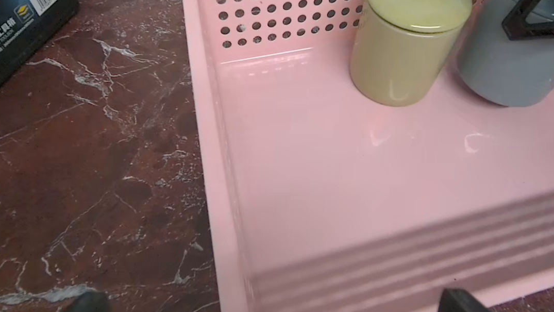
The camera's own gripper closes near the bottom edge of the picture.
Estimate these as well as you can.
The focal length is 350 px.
The side offset from the fingertips to the pink basket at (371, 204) works out to 0.075 metres right.
In the pointing direction, the distance still to close between the jaws and the pink basket is 0.141 metres.
